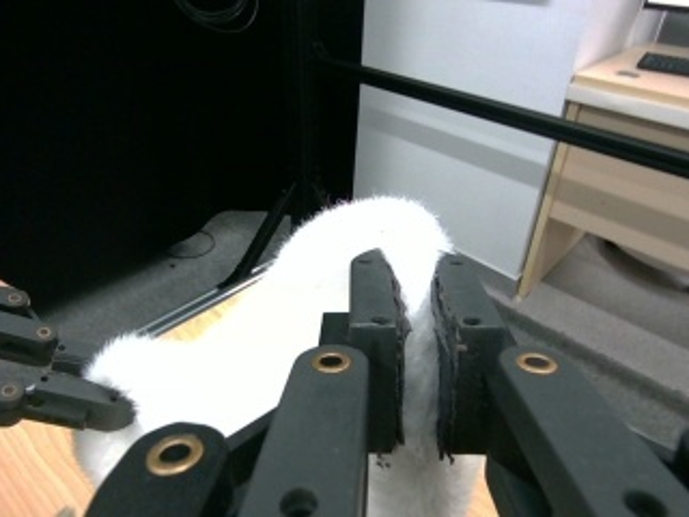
Is point (556, 61) less than 2 m out from the lens?
[A] Yes [B] No

A

Judging by depth only, is point (601, 197) nearer to the viewer than point (629, 278)?
[A] Yes [B] No

A

the camera and point (5, 225) less than 2 m apart?
[A] Yes [B] No

A

Which sits further from the lens, point (18, 401) or point (621, 110)?
[A] point (621, 110) [B] point (18, 401)

A

Where along the depth axis is point (457, 158), counting from the camera?
[A] 2.97 m [B] 1.47 m

B

